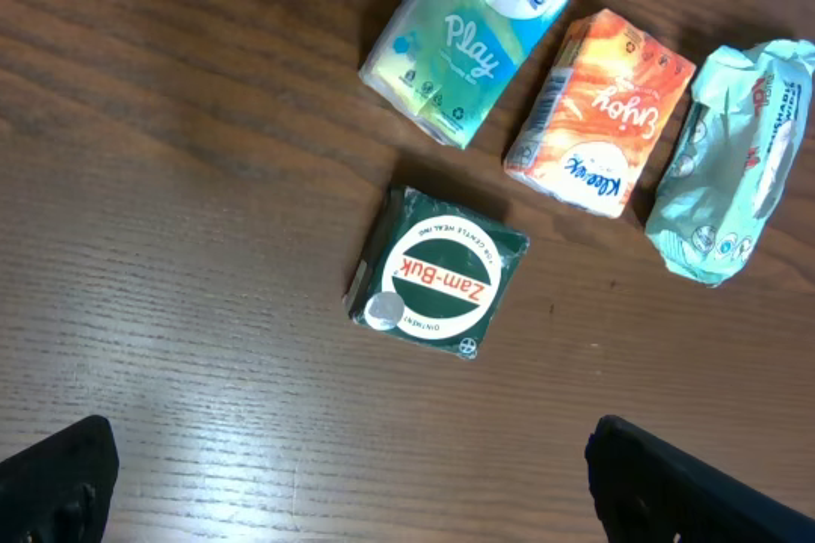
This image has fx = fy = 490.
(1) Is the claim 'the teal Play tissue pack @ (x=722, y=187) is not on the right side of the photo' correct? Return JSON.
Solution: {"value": "no"}
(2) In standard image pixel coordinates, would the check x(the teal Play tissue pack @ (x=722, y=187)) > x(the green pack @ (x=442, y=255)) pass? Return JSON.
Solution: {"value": "yes"}
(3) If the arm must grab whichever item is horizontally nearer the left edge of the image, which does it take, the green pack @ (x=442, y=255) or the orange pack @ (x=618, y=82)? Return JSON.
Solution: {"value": "the green pack"}
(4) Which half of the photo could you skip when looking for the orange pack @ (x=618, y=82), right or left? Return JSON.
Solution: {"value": "left"}
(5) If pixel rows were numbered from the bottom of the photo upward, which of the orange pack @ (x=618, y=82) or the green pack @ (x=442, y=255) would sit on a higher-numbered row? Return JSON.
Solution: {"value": "the orange pack"}
